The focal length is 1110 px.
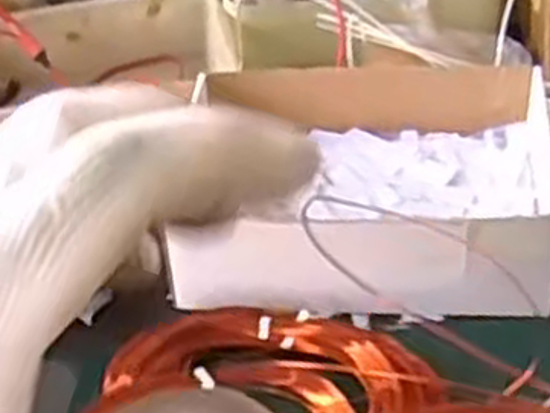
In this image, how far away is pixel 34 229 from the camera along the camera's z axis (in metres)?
0.197

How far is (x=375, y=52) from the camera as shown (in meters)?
0.893

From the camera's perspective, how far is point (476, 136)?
0.804 metres

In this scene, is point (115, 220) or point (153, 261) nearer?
point (115, 220)

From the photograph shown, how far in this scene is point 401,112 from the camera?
2.686 feet

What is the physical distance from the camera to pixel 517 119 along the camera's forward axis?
31.47 inches

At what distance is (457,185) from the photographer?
752 millimetres

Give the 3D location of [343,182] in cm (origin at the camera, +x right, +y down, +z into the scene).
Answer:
(4.7, -1.7, 76.2)

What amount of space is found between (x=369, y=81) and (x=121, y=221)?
62.6 centimetres

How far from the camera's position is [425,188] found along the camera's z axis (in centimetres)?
75.3

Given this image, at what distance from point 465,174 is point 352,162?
0.255 ft

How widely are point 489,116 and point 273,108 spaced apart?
0.156m

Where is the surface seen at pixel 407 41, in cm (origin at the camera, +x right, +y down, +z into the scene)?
(10.6, -13.2, 89.6)

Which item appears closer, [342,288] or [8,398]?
[8,398]

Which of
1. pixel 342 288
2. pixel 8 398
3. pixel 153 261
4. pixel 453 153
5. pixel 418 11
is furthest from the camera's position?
pixel 418 11

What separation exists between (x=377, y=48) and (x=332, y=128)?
0.348ft

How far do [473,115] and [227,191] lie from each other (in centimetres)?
61.5

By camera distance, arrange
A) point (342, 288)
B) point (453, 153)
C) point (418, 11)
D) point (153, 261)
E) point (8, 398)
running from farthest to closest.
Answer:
point (418, 11) → point (453, 153) → point (342, 288) → point (153, 261) → point (8, 398)

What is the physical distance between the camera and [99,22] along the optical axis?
0.954 meters

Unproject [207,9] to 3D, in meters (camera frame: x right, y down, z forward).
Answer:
(-0.059, -0.171, 0.970)

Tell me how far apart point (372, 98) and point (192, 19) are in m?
0.238

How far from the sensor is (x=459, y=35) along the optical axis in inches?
35.80

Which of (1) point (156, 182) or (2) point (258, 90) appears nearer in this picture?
(1) point (156, 182)
